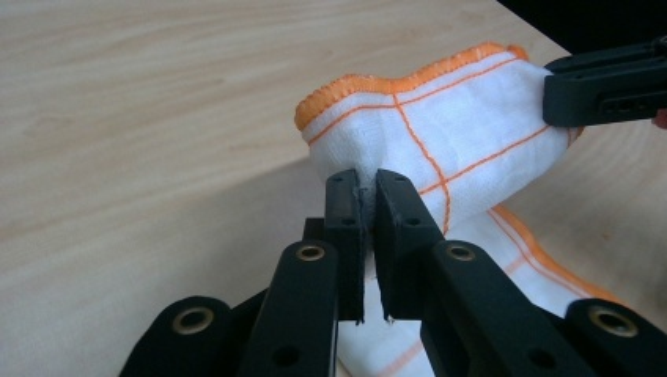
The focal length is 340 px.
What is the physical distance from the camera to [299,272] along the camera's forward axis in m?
0.07

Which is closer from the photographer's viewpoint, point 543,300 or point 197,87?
point 543,300

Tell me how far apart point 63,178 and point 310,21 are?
0.749ft

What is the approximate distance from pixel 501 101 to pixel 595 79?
0.099 feet

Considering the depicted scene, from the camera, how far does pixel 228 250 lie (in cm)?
16.6

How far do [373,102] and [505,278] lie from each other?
0.07 meters

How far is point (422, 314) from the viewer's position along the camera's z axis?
0.08 meters

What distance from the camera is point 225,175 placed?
0.625 ft

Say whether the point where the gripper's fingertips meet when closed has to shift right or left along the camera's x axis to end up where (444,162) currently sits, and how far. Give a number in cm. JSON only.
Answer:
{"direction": "right", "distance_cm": 2.7}

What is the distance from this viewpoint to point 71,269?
0.478ft

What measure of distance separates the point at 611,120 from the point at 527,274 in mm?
106

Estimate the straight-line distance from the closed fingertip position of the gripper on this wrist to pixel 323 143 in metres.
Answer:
0.03

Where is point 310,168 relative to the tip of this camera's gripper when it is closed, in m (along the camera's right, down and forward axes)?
(-0.024, -0.018, 0.095)

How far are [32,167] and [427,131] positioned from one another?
0.618 feet

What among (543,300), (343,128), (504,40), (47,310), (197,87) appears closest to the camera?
(343,128)

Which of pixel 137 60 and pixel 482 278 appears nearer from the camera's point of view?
pixel 482 278

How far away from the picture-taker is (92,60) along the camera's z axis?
216mm

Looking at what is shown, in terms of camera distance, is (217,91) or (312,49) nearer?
(217,91)

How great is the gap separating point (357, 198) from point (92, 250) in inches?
5.15

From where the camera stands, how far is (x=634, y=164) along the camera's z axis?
0.29 meters

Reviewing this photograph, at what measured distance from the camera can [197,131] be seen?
203 millimetres

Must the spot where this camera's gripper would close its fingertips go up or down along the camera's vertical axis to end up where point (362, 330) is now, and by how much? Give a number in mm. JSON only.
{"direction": "down", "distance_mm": 60}

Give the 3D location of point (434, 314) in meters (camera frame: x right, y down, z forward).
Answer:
(0.021, 0.026, 0.070)

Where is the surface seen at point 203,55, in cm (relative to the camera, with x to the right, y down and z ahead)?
(-9.2, -9.5, 24.3)

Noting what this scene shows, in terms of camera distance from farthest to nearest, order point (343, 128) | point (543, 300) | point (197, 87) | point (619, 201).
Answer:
point (619, 201), point (197, 87), point (543, 300), point (343, 128)

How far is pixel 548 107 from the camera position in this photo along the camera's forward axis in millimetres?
134

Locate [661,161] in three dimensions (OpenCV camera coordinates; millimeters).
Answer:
(298, -24, 306)
